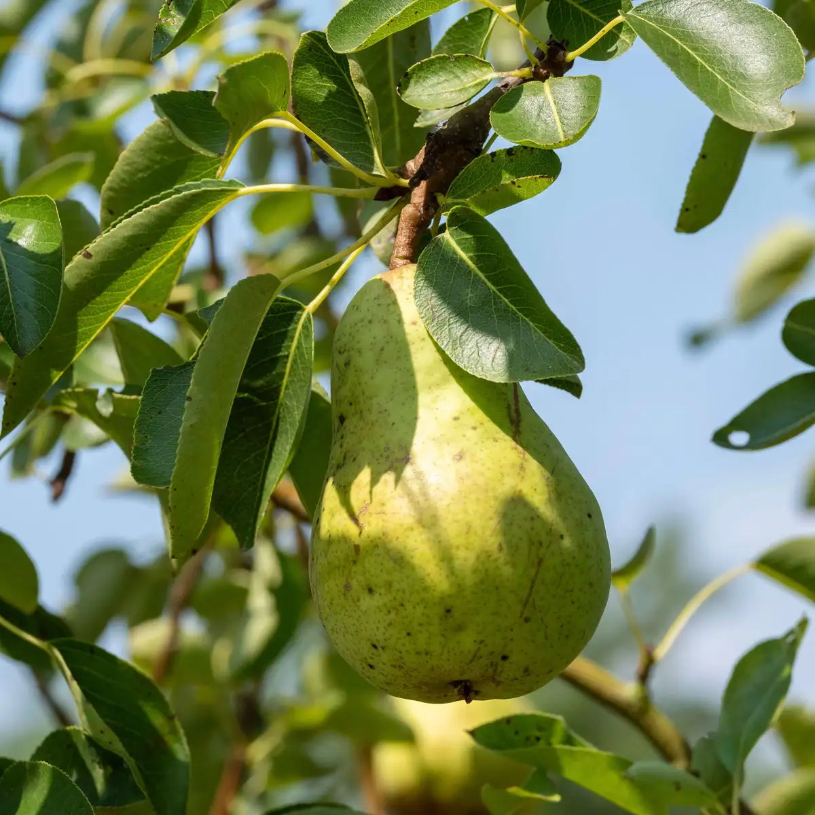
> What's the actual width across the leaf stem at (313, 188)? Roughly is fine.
2 millimetres.
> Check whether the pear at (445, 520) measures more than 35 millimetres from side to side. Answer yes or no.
Yes.
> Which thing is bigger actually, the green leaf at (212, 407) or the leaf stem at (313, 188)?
The green leaf.
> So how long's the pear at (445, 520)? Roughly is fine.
104 millimetres.
